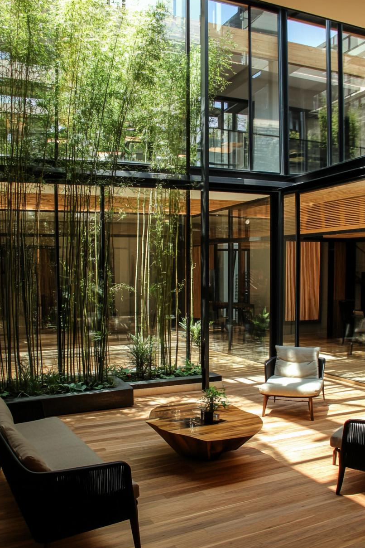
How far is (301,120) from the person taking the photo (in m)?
7.84

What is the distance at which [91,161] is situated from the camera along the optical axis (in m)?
6.19

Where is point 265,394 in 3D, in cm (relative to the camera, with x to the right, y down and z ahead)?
(97, 141, 562)

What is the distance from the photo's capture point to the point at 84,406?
5859 mm

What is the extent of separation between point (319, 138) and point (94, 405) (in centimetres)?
531

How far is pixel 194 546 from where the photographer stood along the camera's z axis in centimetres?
296

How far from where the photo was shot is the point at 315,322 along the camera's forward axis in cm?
778

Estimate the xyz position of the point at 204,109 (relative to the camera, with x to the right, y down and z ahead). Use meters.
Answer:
(0.30, -2.33, 6.86)

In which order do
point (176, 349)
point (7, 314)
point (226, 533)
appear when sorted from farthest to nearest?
point (176, 349) > point (7, 314) > point (226, 533)

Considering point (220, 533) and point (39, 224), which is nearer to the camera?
point (220, 533)

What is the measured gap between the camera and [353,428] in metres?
3.69

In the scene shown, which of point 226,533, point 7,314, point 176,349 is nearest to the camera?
point 226,533

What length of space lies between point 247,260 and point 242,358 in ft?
5.61

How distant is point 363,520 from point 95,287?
163 inches

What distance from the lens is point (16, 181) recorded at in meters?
5.84

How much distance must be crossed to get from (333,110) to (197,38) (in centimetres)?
238

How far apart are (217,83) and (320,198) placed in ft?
7.76

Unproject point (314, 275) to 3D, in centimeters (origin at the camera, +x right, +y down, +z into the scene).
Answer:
(211, 3, 773)

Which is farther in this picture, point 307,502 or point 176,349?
point 176,349

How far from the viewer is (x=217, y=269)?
8.11 m

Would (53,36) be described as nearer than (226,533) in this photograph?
No

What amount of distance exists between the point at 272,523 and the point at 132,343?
3.87m

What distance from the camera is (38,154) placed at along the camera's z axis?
6.00 m
